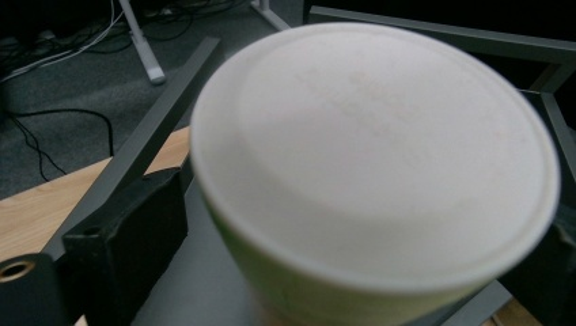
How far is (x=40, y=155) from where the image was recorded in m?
1.544

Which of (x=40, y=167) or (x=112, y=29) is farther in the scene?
(x=112, y=29)

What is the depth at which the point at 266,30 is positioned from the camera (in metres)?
2.329

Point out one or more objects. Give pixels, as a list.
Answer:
- cup (374, 169)

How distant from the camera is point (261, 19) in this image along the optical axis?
7.973ft

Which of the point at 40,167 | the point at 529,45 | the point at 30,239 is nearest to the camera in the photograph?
the point at 529,45

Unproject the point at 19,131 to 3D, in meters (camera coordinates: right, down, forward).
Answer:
(-1.506, -0.181, 1.641)

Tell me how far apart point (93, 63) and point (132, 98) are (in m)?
0.532

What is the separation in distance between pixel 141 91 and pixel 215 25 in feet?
2.912

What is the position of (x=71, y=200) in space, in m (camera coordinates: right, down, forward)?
(-0.261, 0.045, 0.351)

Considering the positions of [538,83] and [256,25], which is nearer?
[538,83]

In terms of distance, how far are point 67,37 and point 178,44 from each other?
860 mm

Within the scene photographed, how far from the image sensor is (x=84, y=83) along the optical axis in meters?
1.912

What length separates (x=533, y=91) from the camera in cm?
24.1

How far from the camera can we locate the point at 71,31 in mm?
2223

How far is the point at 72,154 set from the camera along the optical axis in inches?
61.34

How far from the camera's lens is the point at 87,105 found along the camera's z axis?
70.43 inches

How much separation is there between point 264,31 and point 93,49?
1275 millimetres
